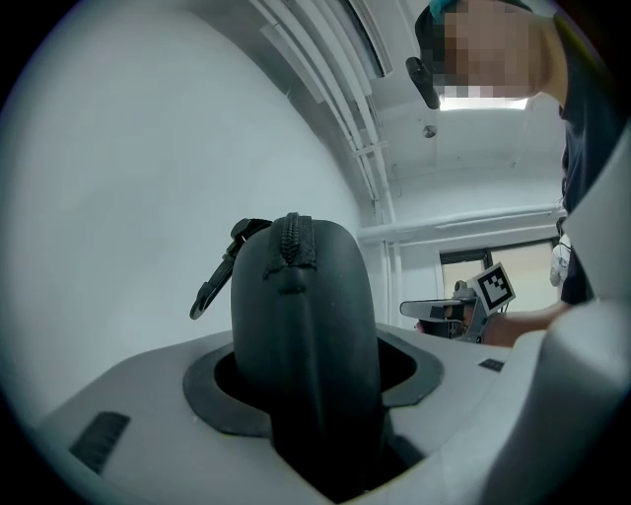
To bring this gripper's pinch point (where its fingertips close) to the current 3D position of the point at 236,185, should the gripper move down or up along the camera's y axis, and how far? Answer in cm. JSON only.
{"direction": "up", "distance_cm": 32.4}

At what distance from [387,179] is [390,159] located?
36.9 centimetres

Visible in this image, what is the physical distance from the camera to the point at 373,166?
6.356ft

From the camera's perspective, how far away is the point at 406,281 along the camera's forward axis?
204.3 centimetres

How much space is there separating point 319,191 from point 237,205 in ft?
2.711

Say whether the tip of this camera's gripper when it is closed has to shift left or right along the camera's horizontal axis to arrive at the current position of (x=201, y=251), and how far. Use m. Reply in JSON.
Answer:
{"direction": "left", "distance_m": 0.373}

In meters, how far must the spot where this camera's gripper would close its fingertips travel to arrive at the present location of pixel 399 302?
2.206

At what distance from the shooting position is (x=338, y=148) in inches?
76.54

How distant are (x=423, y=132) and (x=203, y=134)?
2.279 meters

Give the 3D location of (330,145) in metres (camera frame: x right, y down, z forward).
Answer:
(0.176, -1.378, 1.671)

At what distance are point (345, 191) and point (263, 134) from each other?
1399 mm

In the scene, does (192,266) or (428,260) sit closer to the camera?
(192,266)

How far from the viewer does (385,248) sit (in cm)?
220.5

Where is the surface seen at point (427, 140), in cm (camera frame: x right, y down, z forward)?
(180.1, -183.0, 175.3)

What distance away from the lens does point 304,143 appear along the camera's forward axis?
3.546 ft

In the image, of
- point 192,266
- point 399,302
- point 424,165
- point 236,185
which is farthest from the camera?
point 424,165

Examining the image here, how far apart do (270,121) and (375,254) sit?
7.401ft

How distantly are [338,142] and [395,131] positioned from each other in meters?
0.939

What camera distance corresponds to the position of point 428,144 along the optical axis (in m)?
1.813

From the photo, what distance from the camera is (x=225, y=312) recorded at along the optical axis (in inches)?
17.44

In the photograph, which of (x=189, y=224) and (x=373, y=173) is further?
(x=373, y=173)

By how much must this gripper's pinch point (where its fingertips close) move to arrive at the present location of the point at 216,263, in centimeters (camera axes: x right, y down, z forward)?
(-34.5, -1.5, 33.2)

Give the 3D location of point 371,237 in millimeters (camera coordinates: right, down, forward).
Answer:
(796, -223, 2112)

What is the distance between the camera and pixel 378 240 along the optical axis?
7.078 ft

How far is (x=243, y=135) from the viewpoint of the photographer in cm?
56.3

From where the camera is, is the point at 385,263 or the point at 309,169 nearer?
the point at 309,169

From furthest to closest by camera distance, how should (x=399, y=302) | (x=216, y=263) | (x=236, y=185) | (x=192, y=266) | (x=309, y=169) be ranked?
(x=399, y=302), (x=309, y=169), (x=236, y=185), (x=216, y=263), (x=192, y=266)
